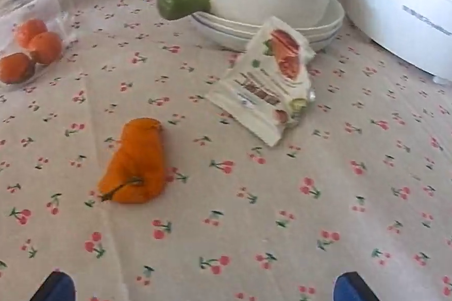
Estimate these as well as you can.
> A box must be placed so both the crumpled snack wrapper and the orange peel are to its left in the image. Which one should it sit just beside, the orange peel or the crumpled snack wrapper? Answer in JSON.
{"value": "the crumpled snack wrapper"}
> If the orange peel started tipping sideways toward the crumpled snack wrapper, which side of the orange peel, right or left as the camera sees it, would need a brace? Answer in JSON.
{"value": "right"}
